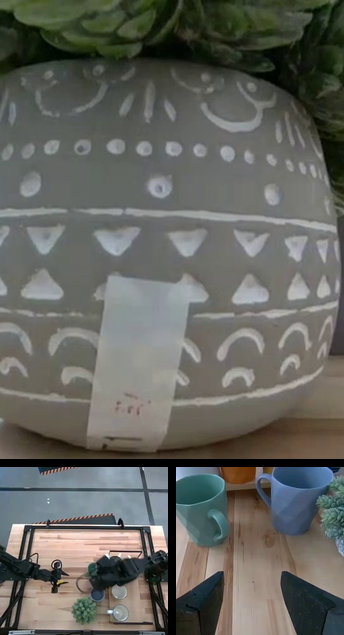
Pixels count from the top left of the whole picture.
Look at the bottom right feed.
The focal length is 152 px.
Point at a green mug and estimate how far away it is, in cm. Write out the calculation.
Pixel: (195, 509)
Endpoints: (176, 515), (227, 506)
Span in pixels = √((227 − 176)² + (515 − 506)²) = 52 px
True span ≈ 7.6 cm
Distance from the camera = focal length × true span ÷ span in pixels = 152 × 7.6 ÷ 52 = 22.2 cm
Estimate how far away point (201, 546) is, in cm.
27.8
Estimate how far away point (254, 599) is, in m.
0.213
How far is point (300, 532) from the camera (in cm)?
27.5
